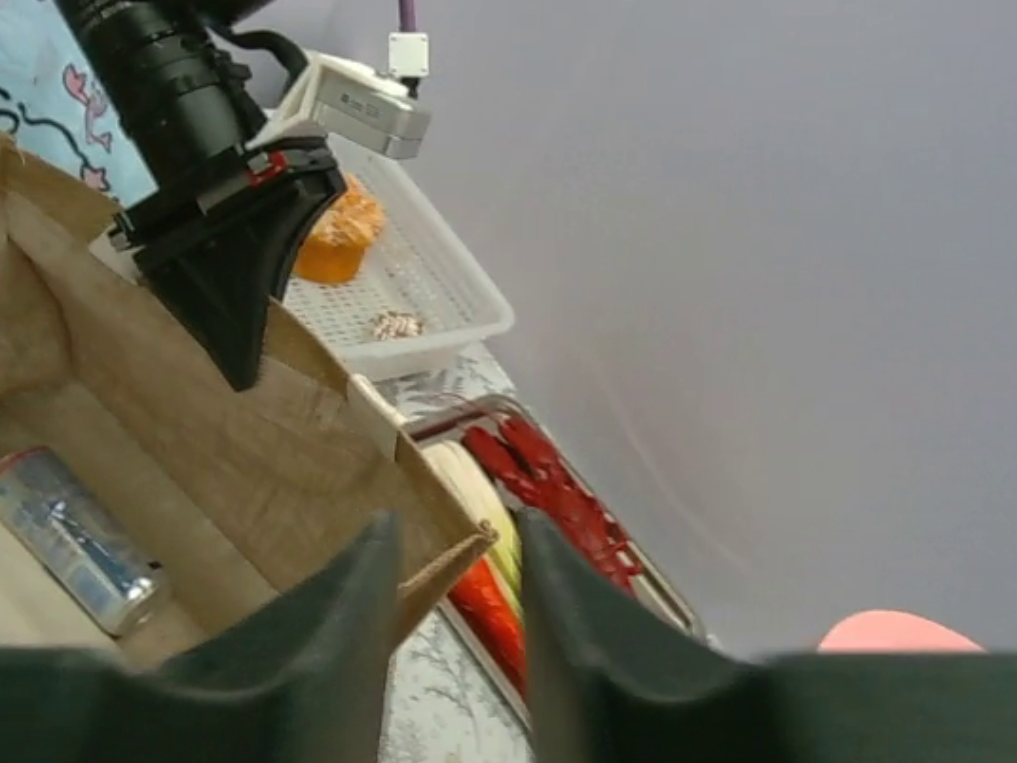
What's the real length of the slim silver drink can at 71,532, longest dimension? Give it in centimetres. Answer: 14 cm
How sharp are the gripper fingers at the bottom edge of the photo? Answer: Blurry and out of focus
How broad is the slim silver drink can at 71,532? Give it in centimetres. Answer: 5 cm
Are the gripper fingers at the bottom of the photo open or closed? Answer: They are open, with a gap between the two fingers.
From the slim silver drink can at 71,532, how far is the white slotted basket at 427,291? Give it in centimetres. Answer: 46 cm
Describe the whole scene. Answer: An open brown cardboard box holding a silver can sits on the left, with a second black robot arm reaching over it. Behind the box are a white plastic basket with an orange item in it and a metal tray holding a red lobster-like item and other food-like objects. A plain grey surface fills the right side, and the camera's own dark gripper fingers show along the bottom.
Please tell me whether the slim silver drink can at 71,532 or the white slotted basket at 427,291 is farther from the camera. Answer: The white slotted basket
